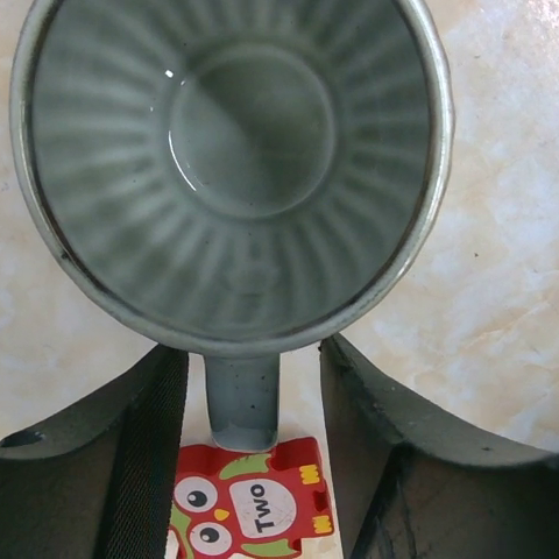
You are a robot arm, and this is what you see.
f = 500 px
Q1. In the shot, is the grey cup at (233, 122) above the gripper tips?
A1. Yes.

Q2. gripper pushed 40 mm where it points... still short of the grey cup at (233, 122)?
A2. Yes.

